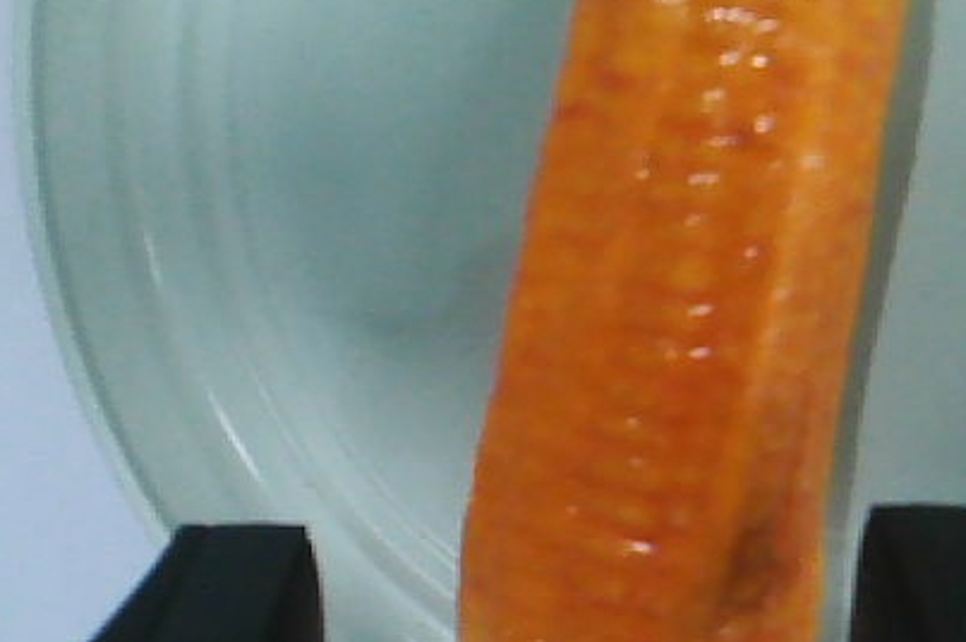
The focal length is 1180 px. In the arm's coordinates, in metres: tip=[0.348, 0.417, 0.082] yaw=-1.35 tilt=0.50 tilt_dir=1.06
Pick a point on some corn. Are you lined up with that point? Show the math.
Corn: at (653, 465)
Going straight down, the gripper lands at: (623, 576)
Gap right in the image ~ 0.004 m
Gap up in the image ~ 0.012 m
Image right, in the arm's axes = (cos(yaw), sin(yaw)) = (cos(-1.35), sin(-1.35)) = (0.219, -0.976)
Image up, in the arm's axes = (-sin(yaw), cos(yaw)) = (0.976, 0.219)
Move = gap right * image right + gap up * image up = 0.004 * (0.219, -0.976) + 0.012 * (0.976, 0.219) = (0.013, -0.001) m
Target = tip + move = (0.348, 0.417) + (0.013, -0.001) = (0.361, 0.416) m
Length of the move = sqrt(0.013**2 + (-0.001)**2) = 0.013 m
Lined up (within 0.02 m)? 0.013 < 0.02, so yes
